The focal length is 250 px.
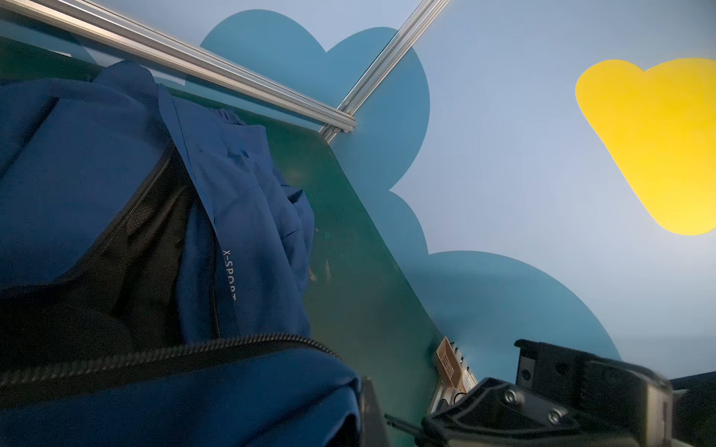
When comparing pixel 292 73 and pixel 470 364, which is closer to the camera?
pixel 292 73

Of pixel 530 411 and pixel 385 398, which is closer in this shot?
pixel 530 411

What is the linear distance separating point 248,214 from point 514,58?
1.898 feet

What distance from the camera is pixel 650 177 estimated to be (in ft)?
1.463

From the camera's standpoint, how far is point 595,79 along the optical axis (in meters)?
0.451

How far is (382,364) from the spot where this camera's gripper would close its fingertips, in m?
0.406

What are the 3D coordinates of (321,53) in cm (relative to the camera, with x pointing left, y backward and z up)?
(6.3, -50.7, 35.9)

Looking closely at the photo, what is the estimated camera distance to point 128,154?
22.9 cm

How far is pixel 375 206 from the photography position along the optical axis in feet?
2.319

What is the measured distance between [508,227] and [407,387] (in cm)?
39.2

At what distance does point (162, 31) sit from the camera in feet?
1.112

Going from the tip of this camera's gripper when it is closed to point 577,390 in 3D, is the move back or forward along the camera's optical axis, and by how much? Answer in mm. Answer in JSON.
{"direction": "forward", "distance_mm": 48}

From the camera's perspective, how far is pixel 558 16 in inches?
17.96

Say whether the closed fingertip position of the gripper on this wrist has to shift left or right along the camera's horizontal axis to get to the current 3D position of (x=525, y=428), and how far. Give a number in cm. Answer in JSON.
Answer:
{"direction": "right", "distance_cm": 8.9}

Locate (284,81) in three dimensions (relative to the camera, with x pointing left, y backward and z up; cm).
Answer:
(14.0, -51.5, 31.3)

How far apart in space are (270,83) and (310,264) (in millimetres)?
329

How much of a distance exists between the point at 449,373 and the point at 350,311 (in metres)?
0.295

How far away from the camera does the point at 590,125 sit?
0.468m

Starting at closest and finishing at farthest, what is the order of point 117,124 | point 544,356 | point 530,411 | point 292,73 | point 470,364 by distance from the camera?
point 530,411 < point 544,356 < point 117,124 < point 292,73 < point 470,364

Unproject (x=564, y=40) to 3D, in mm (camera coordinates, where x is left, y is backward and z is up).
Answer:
(-388, -459, 348)

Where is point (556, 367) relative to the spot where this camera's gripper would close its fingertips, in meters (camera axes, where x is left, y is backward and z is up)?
(-0.126, -0.059, -0.020)

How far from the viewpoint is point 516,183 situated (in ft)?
1.772

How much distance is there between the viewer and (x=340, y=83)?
599 mm

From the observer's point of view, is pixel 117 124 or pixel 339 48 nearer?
pixel 117 124

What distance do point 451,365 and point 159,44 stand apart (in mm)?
758

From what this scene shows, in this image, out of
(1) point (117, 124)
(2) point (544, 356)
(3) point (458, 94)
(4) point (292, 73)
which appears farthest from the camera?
(3) point (458, 94)

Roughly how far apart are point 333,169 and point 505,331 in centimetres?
58.4
